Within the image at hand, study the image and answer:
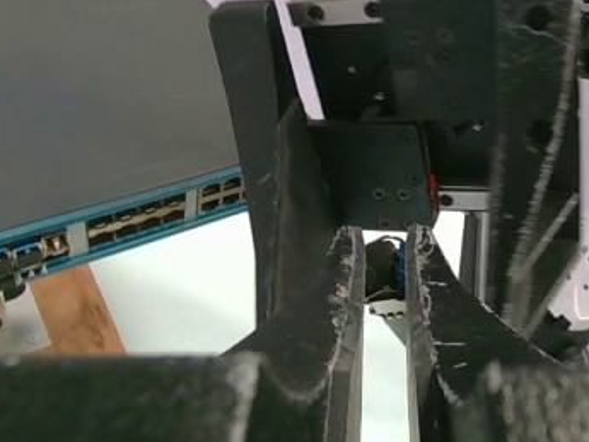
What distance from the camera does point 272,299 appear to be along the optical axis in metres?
0.221

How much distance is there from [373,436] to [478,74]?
50.2 centimetres

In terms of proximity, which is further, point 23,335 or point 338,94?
point 23,335

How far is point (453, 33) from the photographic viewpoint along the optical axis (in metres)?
0.210

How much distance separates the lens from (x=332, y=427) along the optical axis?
0.073 meters

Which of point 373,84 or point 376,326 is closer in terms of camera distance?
point 373,84

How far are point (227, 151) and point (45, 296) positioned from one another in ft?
1.167

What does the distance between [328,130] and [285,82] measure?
3.0 centimetres

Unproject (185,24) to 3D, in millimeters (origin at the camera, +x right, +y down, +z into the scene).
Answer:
(-83, -152, 522)

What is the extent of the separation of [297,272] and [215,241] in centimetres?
56.5

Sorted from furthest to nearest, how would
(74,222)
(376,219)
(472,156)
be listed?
(74,222) > (376,219) > (472,156)

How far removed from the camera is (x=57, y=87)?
1.464 feet

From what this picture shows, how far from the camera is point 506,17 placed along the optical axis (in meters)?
0.190

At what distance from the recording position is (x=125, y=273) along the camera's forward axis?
742 mm

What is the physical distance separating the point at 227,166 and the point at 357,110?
0.573ft

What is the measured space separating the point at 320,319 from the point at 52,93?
15.40 inches

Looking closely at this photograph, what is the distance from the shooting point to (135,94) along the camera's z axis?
0.452 metres

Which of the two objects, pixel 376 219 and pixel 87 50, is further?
pixel 87 50

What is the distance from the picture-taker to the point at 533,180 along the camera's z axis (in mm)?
206

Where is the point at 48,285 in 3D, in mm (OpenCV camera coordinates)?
(-239, 62, 706)

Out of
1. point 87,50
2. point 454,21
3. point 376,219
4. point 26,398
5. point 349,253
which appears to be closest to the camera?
point 26,398

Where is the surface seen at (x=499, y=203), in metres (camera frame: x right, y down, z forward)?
(0.066, -0.005, 0.209)

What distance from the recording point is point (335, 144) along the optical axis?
0.257m
